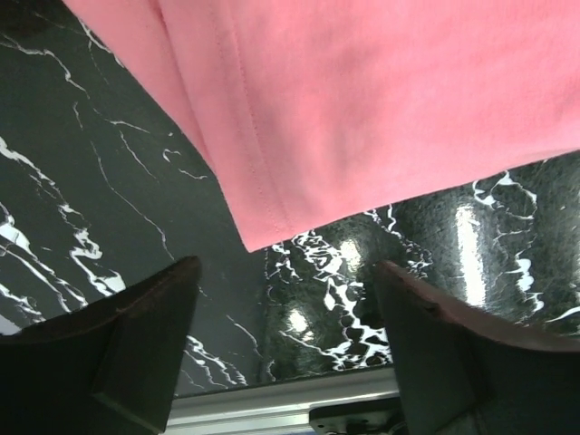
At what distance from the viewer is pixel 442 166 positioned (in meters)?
0.144

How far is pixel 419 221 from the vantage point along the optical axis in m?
0.183

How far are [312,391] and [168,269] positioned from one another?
9.44 inches

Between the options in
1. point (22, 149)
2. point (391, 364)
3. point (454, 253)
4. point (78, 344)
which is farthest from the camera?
point (391, 364)

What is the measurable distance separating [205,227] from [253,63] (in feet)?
0.315

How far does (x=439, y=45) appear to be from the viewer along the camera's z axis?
0.120 metres

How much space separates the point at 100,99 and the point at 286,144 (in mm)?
85

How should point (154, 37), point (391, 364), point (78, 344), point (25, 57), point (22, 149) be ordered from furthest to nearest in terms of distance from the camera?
1. point (391, 364)
2. point (22, 149)
3. point (25, 57)
4. point (154, 37)
5. point (78, 344)

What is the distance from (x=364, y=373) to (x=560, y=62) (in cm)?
24.4

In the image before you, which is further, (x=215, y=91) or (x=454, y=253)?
(x=454, y=253)

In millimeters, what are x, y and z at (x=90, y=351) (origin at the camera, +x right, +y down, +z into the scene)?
(-38, 25, 66)

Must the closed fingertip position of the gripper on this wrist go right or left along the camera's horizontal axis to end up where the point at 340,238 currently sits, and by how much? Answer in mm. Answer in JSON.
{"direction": "right", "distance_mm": 29}

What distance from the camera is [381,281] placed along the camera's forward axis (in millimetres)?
135

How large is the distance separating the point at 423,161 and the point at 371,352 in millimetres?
167

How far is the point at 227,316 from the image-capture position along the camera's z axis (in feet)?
0.790

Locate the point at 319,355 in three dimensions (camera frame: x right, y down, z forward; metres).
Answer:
(0.021, 0.101, 0.265)

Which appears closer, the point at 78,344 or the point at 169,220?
the point at 78,344

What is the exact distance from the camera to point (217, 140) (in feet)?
0.450

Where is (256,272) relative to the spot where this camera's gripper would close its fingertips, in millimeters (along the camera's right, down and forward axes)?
(-19, 12, 63)

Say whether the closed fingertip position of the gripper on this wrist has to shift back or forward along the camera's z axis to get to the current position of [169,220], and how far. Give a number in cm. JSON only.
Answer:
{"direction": "forward", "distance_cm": 4.1}

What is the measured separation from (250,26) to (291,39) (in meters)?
0.014

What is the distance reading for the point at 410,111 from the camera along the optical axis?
0.429 ft

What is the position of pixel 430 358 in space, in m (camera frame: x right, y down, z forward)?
(0.035, 0.035, 0.088)

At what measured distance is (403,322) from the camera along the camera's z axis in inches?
4.27

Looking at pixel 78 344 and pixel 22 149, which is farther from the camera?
pixel 22 149

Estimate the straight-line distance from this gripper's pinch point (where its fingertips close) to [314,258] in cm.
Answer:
5.6

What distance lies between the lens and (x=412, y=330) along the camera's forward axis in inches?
3.95
